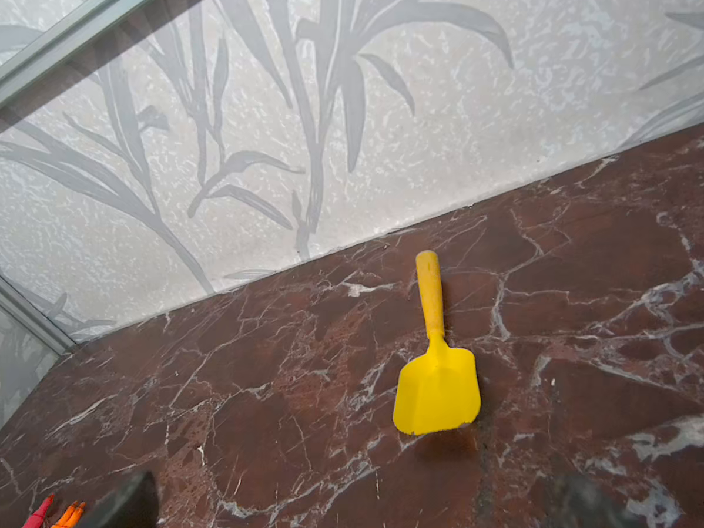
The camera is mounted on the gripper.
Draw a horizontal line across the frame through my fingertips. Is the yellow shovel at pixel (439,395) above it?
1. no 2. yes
2
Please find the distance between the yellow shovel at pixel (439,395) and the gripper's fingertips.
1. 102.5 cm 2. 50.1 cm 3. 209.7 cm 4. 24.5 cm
4
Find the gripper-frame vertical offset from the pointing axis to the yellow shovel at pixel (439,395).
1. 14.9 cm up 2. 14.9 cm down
2
